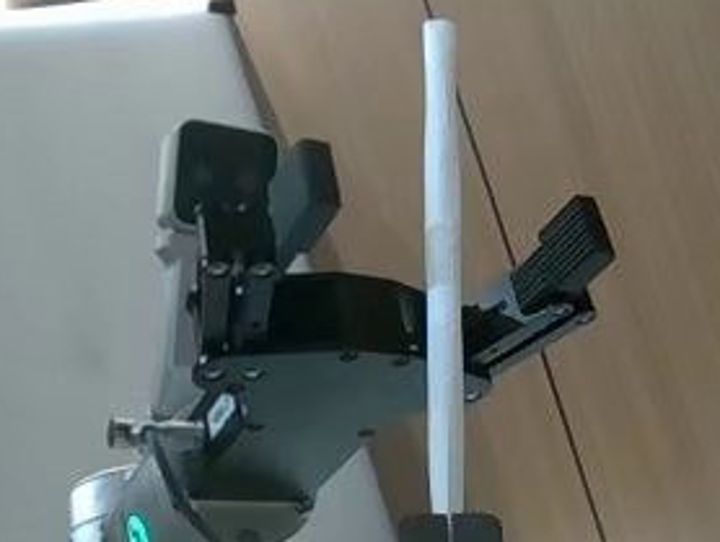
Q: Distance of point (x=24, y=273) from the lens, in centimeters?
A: 98.6 cm.
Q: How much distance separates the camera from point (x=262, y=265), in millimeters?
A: 241 mm.
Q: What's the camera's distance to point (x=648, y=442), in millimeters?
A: 723 mm.
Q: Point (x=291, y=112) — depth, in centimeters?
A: 108.0 cm.
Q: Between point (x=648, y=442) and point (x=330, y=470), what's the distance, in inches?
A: 18.0 in.
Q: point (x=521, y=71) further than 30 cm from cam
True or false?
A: True.
